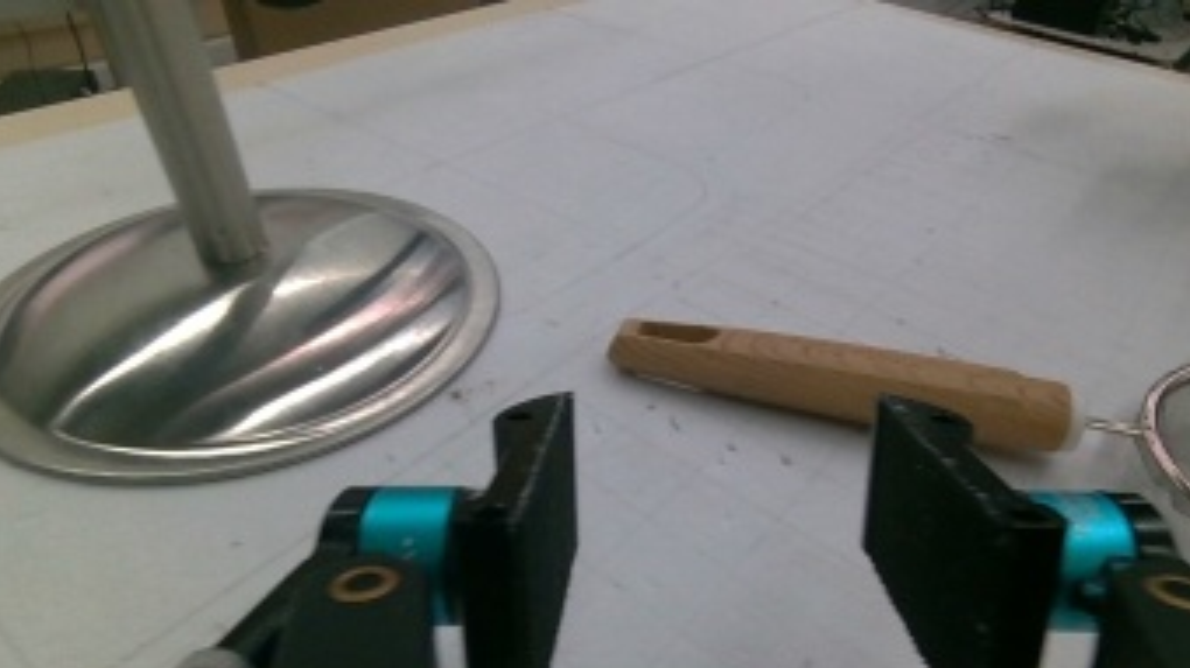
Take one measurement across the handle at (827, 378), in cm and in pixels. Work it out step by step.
True size: about 12.0 cm
Edge pixels: (615, 343), (1077, 420)
Size in pixels = sqrt((1077 - 615)^2 + (420 - 343)^2) = 468 px
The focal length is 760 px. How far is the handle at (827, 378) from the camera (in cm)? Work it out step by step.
Distance = focal length * true size / size in pixels = 760 * 12.0 / 468 = 19.5 cm
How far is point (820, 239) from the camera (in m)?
0.282
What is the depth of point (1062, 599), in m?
0.076
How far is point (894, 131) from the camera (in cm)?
37.3
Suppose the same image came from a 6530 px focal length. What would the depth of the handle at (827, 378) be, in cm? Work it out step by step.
Distance = focal length * true size / size in pixels = 6530 * 12.0 / 468 = 167.4 cm
